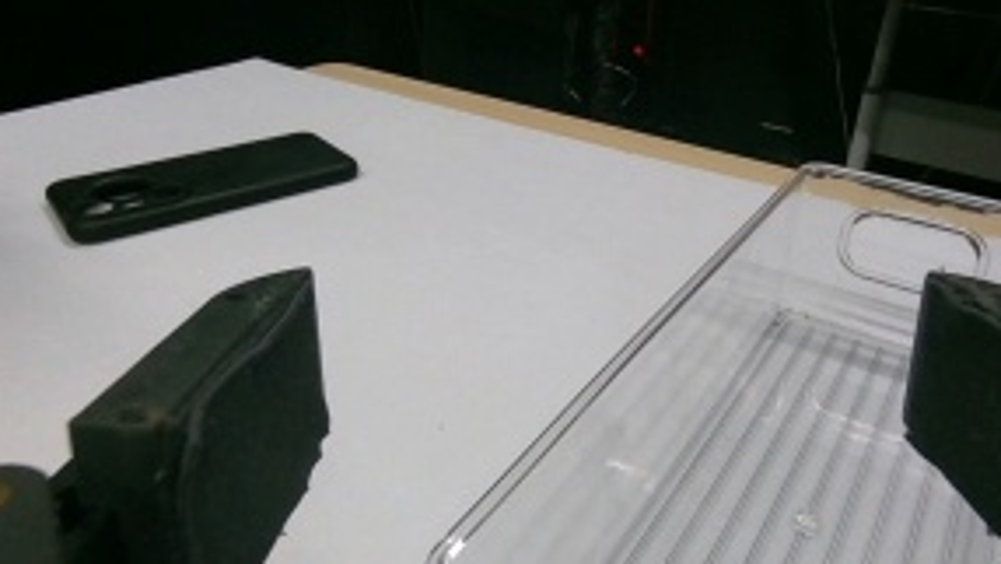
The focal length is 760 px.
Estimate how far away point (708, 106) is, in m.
2.069
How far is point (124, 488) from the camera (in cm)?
6.2
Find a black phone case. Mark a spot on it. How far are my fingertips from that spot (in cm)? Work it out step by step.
Where the fingertips would meet: pixel (608, 306), depth ≈ 11.2 cm
Black phone case: pixel (145, 197), depth ≈ 41.7 cm
Ahead = object depth − fingertip depth = 41.7 − 11.2 = 30.5 cm
Right of the fingertips ≈ -23.1 cm
Down from the fingertips ≈ -4.2 cm
Total distance = √(ahead² + right² + down²) = √(30.5² + (-23.1)² + (-4.2)²) = 38.5 cm
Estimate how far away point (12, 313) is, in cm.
33.3
